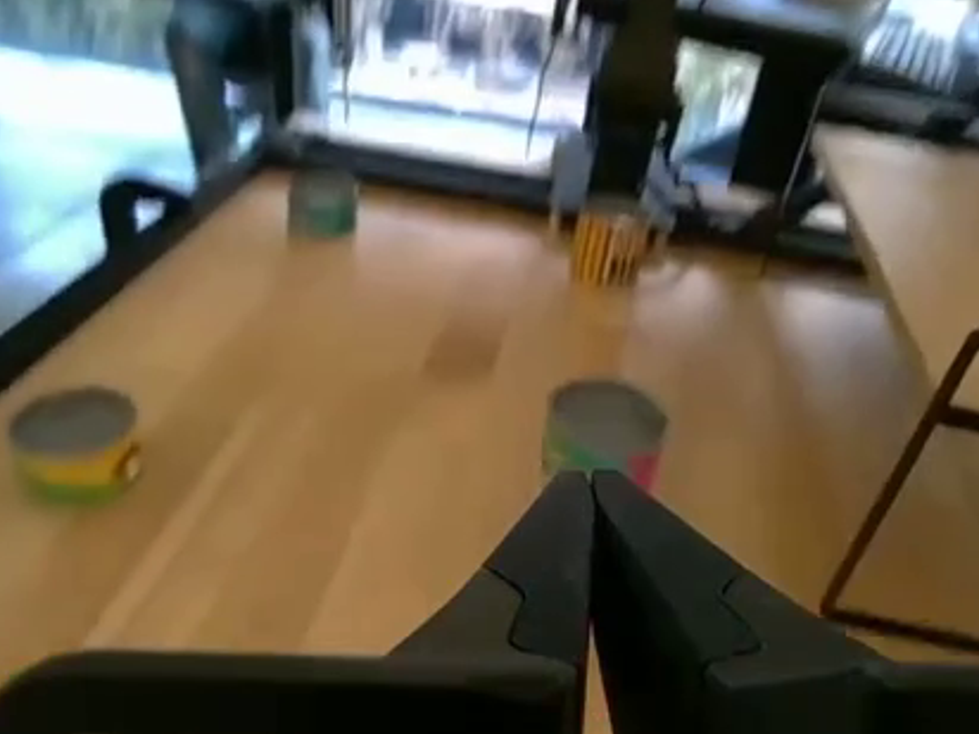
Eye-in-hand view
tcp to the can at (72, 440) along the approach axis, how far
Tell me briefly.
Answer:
27.0 cm ahead.
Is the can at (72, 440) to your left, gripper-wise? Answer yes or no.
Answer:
yes
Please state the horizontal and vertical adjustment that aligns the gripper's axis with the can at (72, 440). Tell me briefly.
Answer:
Move 24.3 cm to the left and 11.8 cm down.
